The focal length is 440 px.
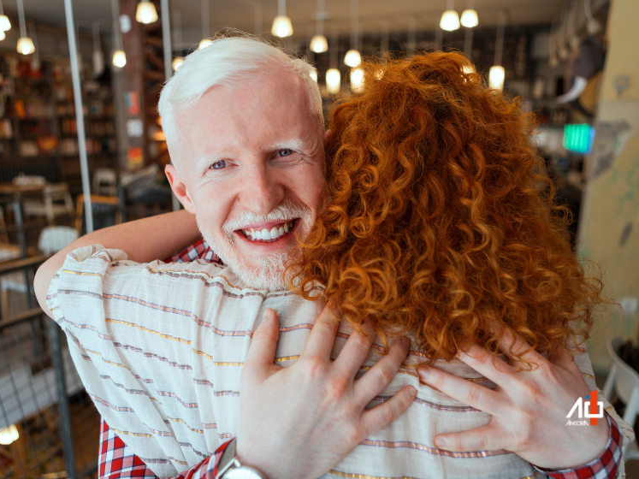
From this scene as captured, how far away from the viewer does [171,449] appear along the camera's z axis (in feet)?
2.70

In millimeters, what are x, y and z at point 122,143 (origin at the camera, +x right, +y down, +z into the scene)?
(-4795, -2345, 10659)

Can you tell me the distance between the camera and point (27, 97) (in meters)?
8.65

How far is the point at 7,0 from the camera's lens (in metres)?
6.58

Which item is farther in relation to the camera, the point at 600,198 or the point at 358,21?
the point at 358,21

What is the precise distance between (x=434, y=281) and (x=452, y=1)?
25.2 feet

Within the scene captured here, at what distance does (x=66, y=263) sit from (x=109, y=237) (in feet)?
0.67

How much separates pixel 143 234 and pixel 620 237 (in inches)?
127

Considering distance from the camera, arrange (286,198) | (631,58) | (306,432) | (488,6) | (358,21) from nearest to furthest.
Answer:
(306,432), (286,198), (631,58), (488,6), (358,21)

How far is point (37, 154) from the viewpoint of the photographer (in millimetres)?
8915

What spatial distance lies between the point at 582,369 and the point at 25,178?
383 inches

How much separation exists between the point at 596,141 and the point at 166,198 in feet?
10.6

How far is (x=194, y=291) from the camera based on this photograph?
0.77 metres

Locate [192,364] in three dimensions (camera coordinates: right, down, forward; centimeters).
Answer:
(-21, 21, 73)

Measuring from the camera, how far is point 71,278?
0.87 meters

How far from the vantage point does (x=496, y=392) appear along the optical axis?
70 cm

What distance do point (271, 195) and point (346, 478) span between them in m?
0.51

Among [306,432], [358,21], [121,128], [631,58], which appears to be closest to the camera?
[306,432]

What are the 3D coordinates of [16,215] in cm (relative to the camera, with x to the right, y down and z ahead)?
(-270, -22, 390)

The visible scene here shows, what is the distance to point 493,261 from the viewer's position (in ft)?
2.23

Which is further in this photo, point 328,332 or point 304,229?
point 304,229

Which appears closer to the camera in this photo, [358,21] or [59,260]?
[59,260]

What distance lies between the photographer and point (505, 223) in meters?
0.74
